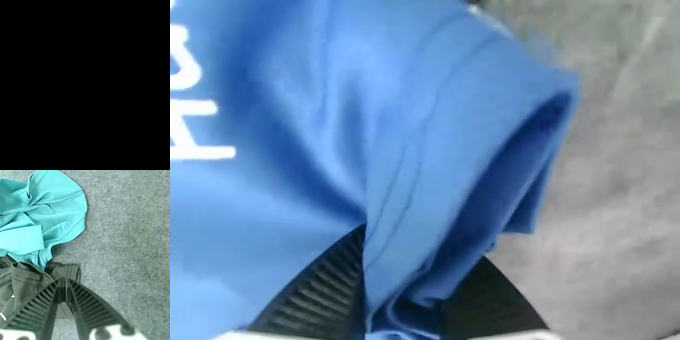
How far does the camera sit from point (77, 176)?
Options: 84.5 centimetres | 135.7 centimetres | 32.8 centimetres | 52.6 centimetres
32.8 centimetres
how far away is the crumpled teal shirt at pixel (29, 216) from the camera in this shot
Options: 31.0 centimetres | 128.2 centimetres | 63.0 centimetres | 15.2 centimetres
31.0 centimetres
How far back from the lens is point (65, 264)?
Options: 101.7 centimetres | 55.6 centimetres | 30.4 centimetres
30.4 centimetres
Point (139, 260) is how far from the camera?
Options: 30.5 centimetres | 57.6 centimetres | 8.5 centimetres | 16.1 centimetres
30.5 centimetres
